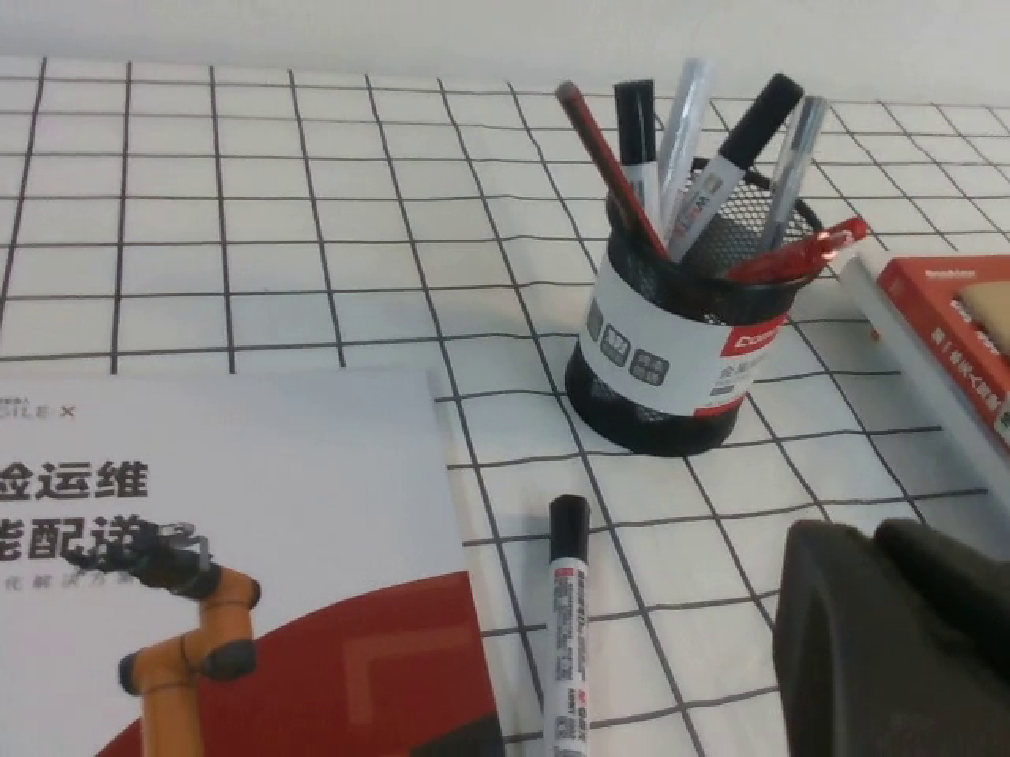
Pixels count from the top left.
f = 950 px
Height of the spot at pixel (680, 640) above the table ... 0.0 centimetres
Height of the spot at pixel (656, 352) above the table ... 5.5 centimetres
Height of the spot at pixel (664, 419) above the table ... 2.1 centimetres
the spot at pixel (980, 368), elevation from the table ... 4.8 centimetres
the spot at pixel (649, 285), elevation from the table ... 8.3 centimetres
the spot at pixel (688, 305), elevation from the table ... 8.2 centimetres
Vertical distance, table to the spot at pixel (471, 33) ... 3.3 centimetres
